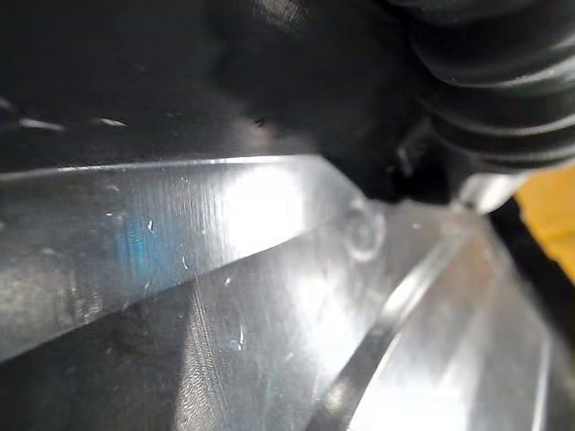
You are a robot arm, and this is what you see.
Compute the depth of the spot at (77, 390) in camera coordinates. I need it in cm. 8.3 cm, roughly.
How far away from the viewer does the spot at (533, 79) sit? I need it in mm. 94 mm.
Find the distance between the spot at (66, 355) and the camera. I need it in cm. The camera is 8.3 cm from the spot at (66, 355).
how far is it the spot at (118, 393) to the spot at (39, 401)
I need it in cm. approx 2.0 cm
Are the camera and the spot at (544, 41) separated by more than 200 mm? No.
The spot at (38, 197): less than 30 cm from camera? Yes.
